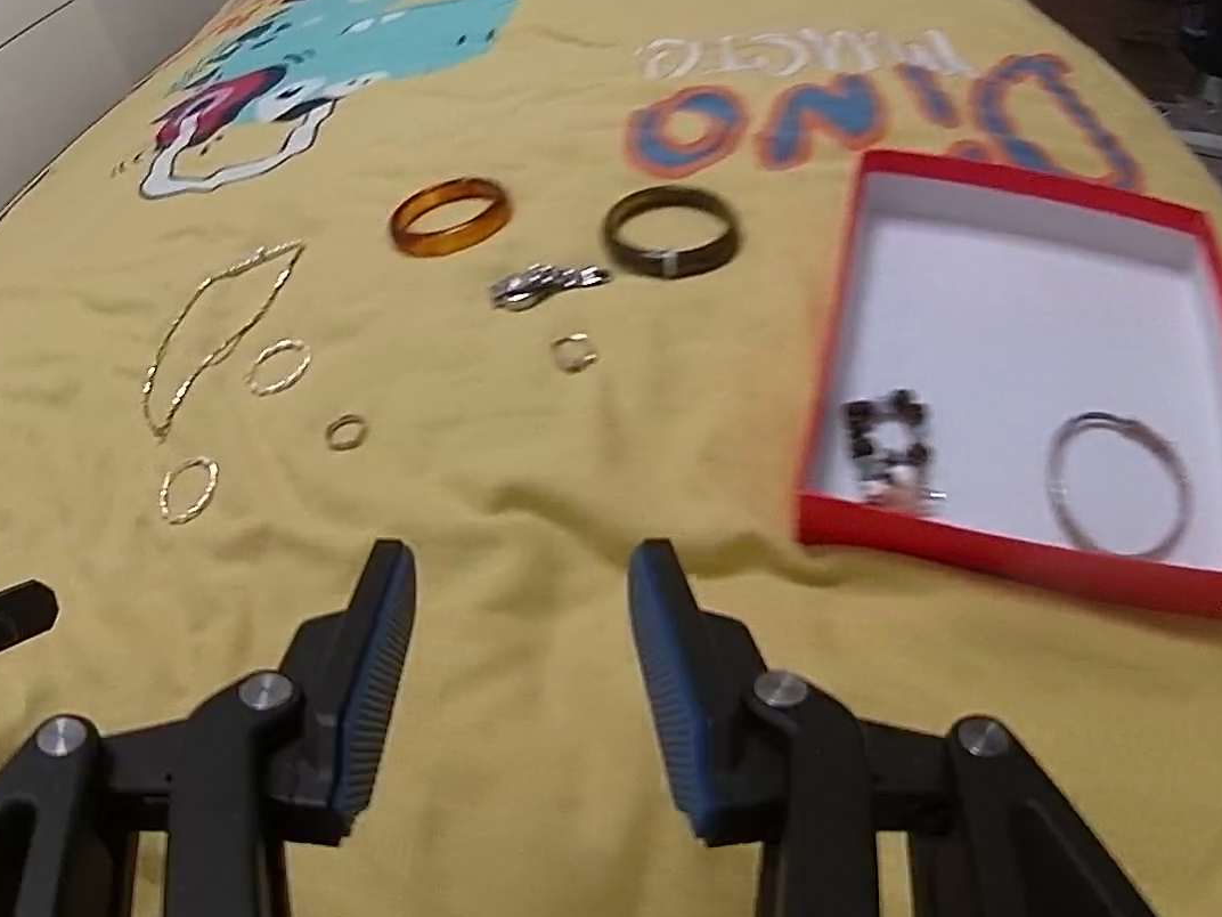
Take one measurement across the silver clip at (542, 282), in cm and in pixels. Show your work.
Real size ≈ 5.7 cm
Endpoints: (490, 300), (593, 265)
Apparent size = sqrt((593 - 490)^2 + (300 - 265)^2) = 109 px
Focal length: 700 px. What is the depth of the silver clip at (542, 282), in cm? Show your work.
Distance from the camera = focal length * real size / apparent size = 700 * 5.7 / 109 = 36.6 cm
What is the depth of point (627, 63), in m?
0.542
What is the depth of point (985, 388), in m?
0.254
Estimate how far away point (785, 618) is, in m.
0.218
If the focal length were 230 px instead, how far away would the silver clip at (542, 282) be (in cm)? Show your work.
Distance from the camera = focal length * real size / apparent size = 230 * 5.7 / 109 = 12.0 cm
